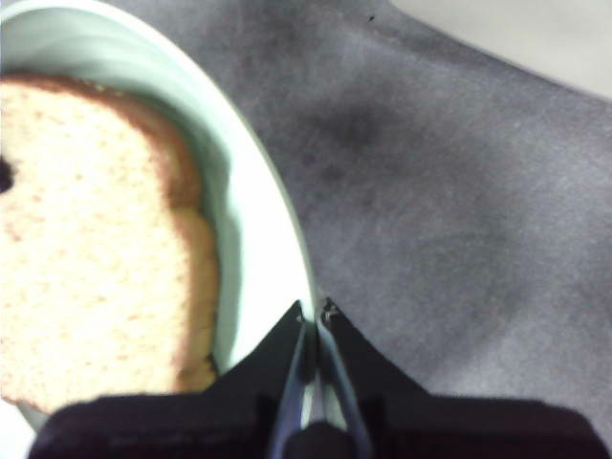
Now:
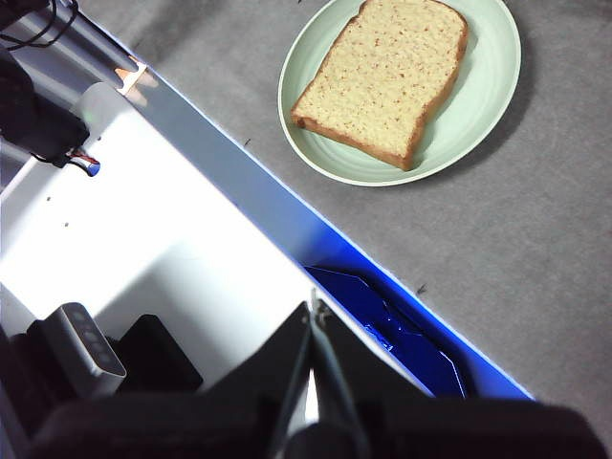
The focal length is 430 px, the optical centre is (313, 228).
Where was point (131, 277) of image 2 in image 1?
out of view
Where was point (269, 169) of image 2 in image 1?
hidden
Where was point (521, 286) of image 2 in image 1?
out of view
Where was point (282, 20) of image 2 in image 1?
hidden
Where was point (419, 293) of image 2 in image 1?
out of view
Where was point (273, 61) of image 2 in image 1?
hidden
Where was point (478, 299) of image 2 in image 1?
out of view
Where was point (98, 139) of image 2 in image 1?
out of view
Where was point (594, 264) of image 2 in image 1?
out of view
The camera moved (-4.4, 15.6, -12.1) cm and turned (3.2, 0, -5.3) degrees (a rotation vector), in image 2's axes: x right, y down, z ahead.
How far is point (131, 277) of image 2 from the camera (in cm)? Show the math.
In image 1: out of view, so can't triangulate
Depth ≈ 42.7 cm
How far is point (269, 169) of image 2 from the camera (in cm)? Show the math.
In image 1: hidden, so can't triangulate
Depth ≈ 40.4 cm
